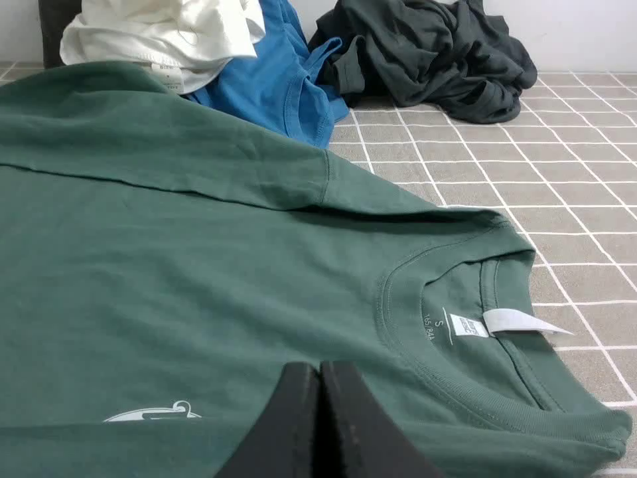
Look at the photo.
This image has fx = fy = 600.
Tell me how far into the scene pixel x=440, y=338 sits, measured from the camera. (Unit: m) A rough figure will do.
It's roughly 0.34m from the lens.

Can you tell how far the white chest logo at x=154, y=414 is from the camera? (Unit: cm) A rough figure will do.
29cm.

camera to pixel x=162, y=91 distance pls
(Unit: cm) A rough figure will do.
49cm from the camera.

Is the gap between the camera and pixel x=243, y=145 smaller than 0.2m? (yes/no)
No

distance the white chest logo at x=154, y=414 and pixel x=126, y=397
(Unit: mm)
About 19mm apart.

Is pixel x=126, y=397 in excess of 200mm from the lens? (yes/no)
Yes

